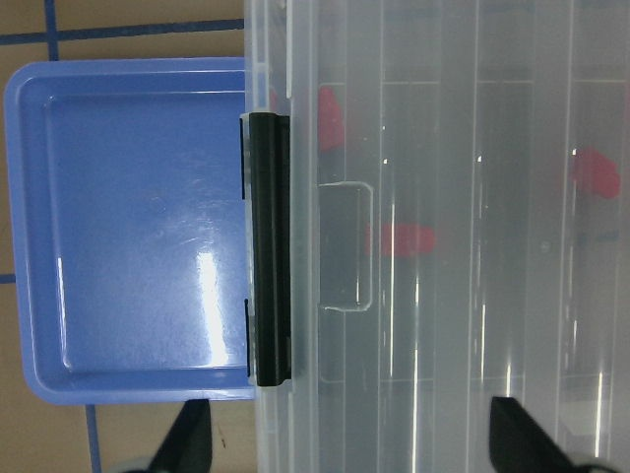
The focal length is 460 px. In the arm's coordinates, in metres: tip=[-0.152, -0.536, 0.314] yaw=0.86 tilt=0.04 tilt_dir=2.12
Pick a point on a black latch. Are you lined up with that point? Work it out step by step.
Black latch: pixel (267, 245)
Where the gripper would land: (326, 273)
Gap right in the picture ~ -0.043 m
Gap up in the picture ~ 0.044 m
Picture right, in the arm's axes = (cos(yaw), sin(yaw)) = (cos(0.86), sin(0.86)) = (0.652, 0.758)
Picture up, in the arm's axes = (-sin(yaw), cos(yaw)) = (-0.758, 0.652)
Move = gap right * picture right + gap up * picture up = -0.043 * (0.652, 0.758) + 0.044 * (-0.758, 0.652) = (-0.061, -0.004) m
Target = tip + move = (-0.152, -0.536) + (-0.061, -0.004) = (-0.213, -0.540) m
Length of the move = sqrt((-0.061)**2 + (-0.004)**2) = 0.061 m
Lined up (within 0.02 m)? 0.061 >= 0.02, so no
